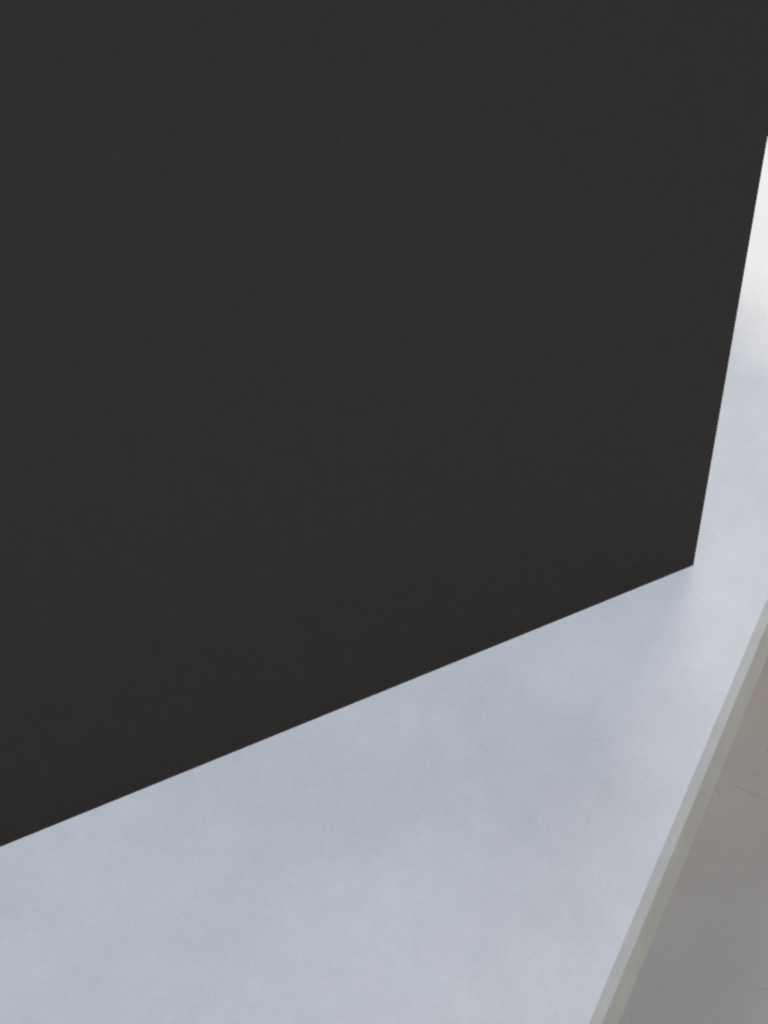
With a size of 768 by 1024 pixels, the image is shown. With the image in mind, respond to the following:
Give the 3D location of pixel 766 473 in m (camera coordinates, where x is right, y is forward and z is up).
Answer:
(0.097, 0.420, 0.010)

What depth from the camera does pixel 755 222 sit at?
1.654 feet

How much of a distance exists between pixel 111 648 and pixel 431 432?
2.93 inches

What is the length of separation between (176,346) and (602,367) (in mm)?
97

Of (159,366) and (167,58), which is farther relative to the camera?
(159,366)

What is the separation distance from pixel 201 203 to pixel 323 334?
39 millimetres

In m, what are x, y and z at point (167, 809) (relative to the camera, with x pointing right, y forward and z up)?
(-0.045, 0.345, -0.062)

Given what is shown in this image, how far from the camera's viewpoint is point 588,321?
0.325 meters

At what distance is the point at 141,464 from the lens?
0.959 ft

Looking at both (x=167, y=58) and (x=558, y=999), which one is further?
(x=558, y=999)

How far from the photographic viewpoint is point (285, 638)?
0.341 m

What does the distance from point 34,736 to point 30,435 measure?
0.073 m

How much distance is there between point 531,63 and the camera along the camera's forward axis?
0.915 ft

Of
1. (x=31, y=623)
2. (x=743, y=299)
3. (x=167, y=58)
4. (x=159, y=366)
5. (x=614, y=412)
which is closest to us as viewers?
(x=167, y=58)

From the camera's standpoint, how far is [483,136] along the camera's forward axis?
0.284 m

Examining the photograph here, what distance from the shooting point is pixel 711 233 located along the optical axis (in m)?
0.327

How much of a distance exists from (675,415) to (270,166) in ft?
0.415

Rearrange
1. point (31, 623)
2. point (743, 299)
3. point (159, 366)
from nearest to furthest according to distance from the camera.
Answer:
point (159, 366) → point (31, 623) → point (743, 299)

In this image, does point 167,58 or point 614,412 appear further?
point 614,412

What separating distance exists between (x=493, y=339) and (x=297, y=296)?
47 millimetres

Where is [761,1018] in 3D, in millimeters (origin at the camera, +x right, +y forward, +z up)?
(222, 974, -298)

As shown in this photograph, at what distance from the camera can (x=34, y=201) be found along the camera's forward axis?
0.250 m

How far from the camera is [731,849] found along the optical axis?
1.061m
